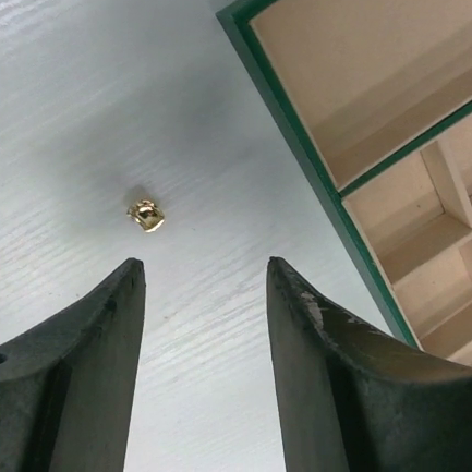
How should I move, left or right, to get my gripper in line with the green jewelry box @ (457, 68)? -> right
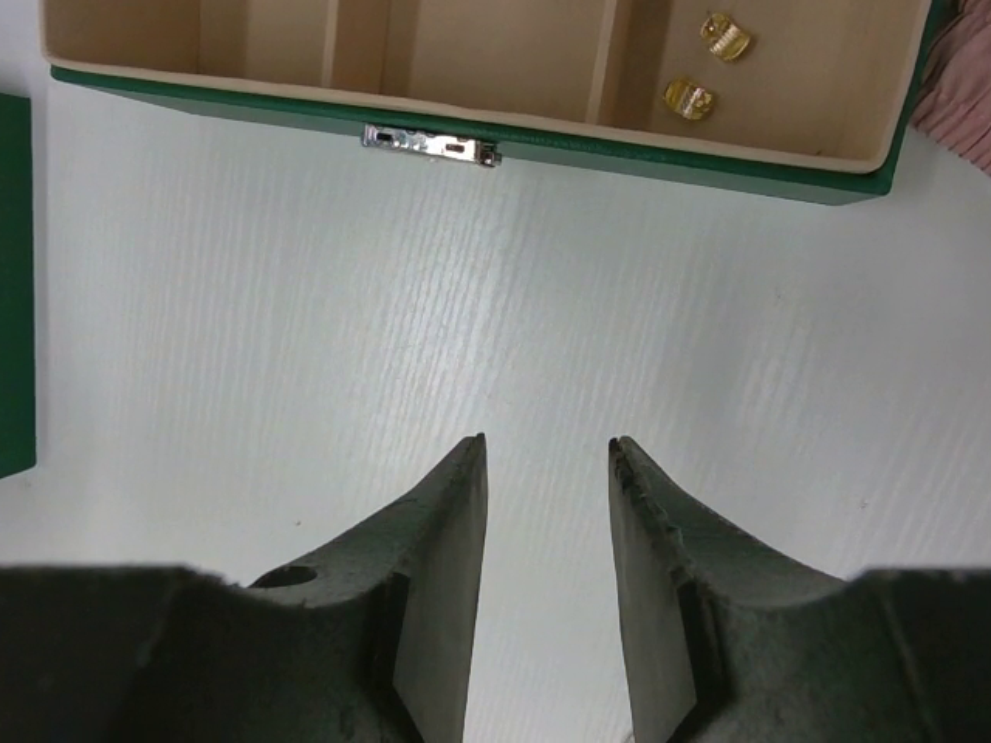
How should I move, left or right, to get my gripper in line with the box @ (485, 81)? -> left
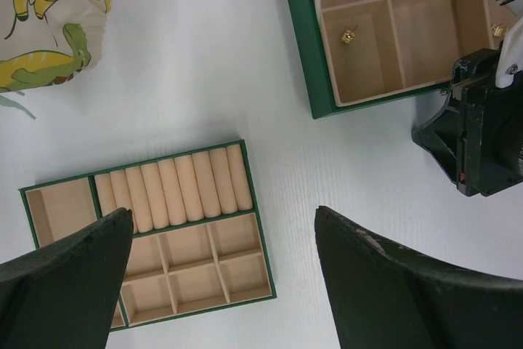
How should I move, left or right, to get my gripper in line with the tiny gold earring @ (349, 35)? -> right
